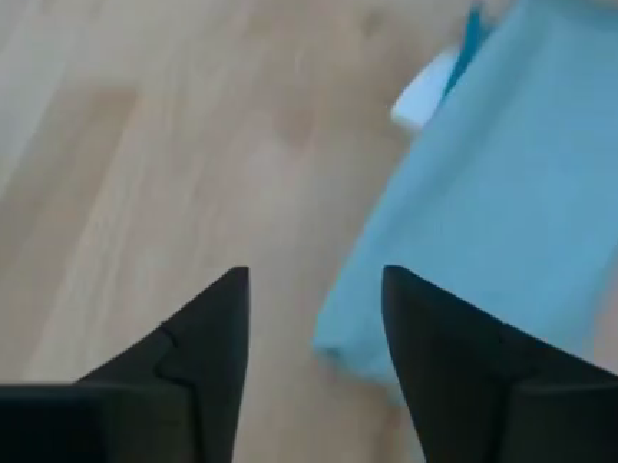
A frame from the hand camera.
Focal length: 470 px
(1) how far to the blue towel at <506, 209> from the fingertips
Options: 5.0 inches | 13.1 inches | 8.1 inches
Solution: 5.0 inches
